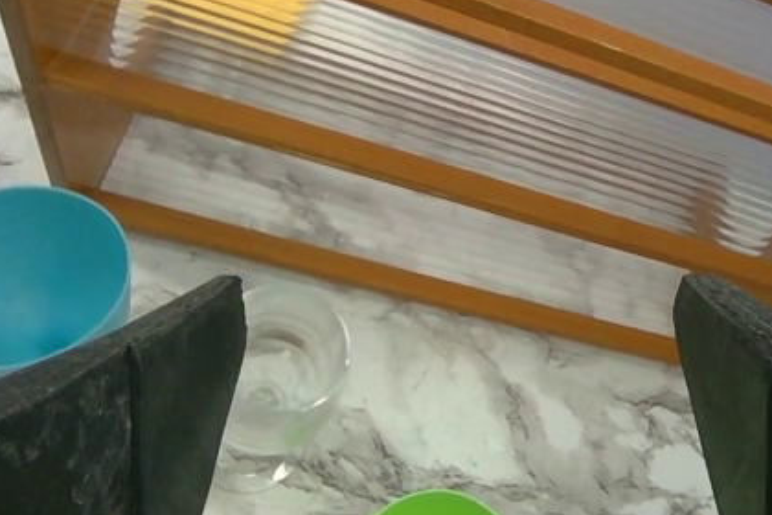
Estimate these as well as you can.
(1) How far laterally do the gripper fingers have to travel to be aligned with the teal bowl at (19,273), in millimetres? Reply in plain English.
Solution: About 220 mm to the left.
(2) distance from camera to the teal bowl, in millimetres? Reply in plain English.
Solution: It's 345 mm away.
